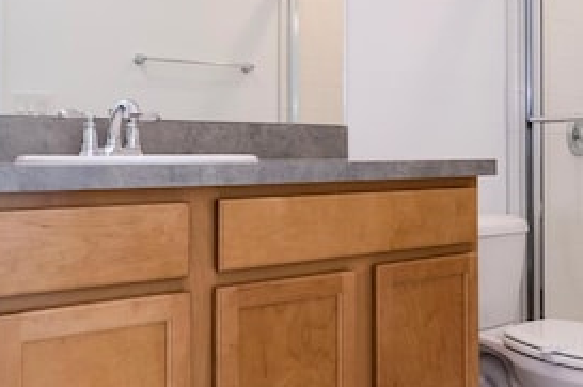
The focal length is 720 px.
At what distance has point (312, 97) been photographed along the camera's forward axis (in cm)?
204

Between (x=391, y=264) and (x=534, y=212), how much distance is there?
4.23 feet

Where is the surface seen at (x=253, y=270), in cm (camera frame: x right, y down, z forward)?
(-7, 13, 129)

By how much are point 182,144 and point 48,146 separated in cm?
35

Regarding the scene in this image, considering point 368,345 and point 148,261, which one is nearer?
point 148,261

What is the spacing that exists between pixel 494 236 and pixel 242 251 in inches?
45.3

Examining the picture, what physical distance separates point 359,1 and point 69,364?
1.42m

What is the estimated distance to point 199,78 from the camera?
1.84 metres

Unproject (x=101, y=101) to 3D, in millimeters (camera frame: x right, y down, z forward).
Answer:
(-448, -218, 1668)

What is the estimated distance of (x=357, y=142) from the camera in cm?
214

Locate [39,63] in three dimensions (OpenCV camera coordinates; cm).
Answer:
(-57, -30, 159)

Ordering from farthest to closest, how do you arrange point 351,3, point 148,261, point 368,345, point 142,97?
point 351,3
point 142,97
point 368,345
point 148,261

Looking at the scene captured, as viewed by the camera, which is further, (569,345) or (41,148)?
(569,345)

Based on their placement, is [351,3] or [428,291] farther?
[351,3]

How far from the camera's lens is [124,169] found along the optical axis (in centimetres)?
111

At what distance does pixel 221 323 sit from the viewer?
1247 millimetres

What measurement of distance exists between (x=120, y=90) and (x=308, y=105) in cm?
57

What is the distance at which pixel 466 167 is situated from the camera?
5.25 ft

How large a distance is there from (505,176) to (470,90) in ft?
1.15

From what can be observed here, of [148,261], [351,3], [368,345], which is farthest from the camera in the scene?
[351,3]

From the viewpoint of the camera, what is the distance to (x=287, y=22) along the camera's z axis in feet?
6.53

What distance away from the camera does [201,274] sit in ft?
4.05

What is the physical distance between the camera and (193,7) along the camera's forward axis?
185cm
